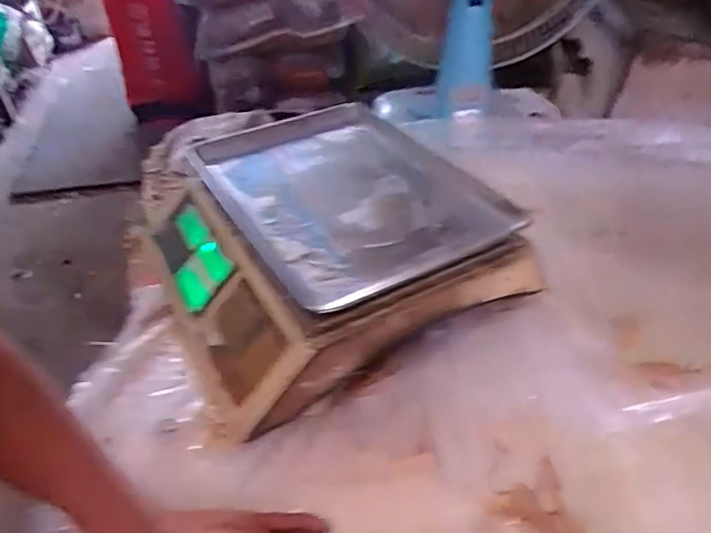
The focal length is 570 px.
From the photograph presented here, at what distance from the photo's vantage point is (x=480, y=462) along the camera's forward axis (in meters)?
0.459

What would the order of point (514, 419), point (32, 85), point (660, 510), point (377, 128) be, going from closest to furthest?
point (660, 510) → point (514, 419) → point (377, 128) → point (32, 85)

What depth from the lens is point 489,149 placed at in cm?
76.0

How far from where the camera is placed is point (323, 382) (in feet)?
1.563

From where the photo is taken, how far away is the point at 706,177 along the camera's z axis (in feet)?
2.517

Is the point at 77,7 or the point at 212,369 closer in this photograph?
the point at 212,369

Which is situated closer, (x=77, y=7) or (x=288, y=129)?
(x=288, y=129)

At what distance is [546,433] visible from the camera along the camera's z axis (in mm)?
471

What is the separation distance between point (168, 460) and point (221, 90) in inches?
55.92

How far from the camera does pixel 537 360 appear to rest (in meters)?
0.511

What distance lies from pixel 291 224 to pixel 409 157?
0.574 feet

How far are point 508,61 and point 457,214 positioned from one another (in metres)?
0.399

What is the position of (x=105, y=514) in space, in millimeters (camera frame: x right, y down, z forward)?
(-171, 170, 396)

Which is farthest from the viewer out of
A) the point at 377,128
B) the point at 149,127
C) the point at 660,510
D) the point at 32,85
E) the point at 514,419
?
the point at 32,85

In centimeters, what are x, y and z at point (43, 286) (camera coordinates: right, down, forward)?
(-72.9, 4.6, 134.6)

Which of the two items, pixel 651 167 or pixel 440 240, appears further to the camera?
pixel 651 167

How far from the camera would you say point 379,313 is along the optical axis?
48.3 cm

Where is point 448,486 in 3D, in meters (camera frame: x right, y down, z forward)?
(0.072, 0.172, 0.448)

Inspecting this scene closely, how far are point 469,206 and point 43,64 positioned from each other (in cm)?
222.4

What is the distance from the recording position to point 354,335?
470mm

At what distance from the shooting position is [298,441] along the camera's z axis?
466 mm

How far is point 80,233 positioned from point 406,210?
3.779ft

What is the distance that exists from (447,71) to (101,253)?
93.7 cm
